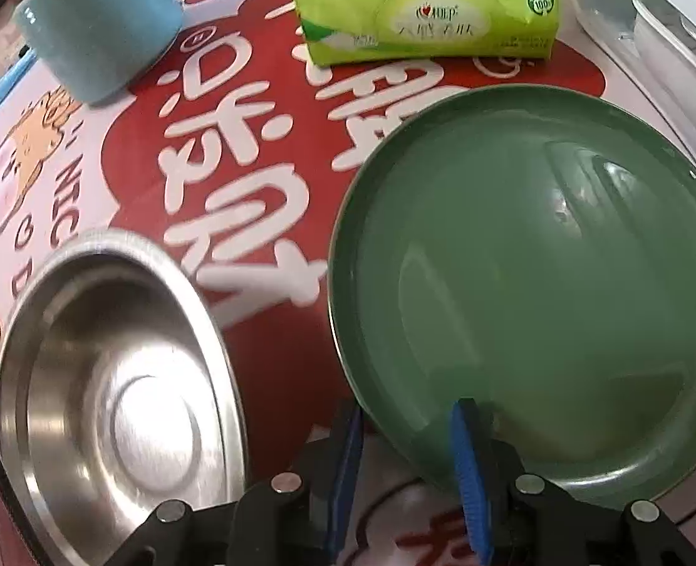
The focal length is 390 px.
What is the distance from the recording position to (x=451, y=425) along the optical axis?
0.365ft

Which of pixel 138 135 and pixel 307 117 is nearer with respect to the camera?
pixel 307 117

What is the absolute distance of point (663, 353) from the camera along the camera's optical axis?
0.111 meters

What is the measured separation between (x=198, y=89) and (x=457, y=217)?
0.184 metres

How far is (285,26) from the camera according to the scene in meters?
0.216

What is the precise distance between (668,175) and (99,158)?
1.075ft

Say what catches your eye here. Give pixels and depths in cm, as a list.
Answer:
- plate (536, 291): 12.9 cm

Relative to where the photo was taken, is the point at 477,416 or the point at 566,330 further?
the point at 566,330

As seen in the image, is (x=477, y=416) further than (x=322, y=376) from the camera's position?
No

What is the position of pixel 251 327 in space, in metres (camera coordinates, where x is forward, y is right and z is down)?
(0.155, -0.040, 0.018)

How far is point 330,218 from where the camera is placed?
0.533ft

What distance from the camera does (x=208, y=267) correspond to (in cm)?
16.8

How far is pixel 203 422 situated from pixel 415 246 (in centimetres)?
11.1

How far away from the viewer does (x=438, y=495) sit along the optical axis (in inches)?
4.79

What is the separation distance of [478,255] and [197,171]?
146mm

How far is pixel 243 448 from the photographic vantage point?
0.299 ft

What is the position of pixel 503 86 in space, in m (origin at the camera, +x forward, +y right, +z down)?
(0.141, 0.063, -0.086)

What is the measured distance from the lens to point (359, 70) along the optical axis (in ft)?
0.616
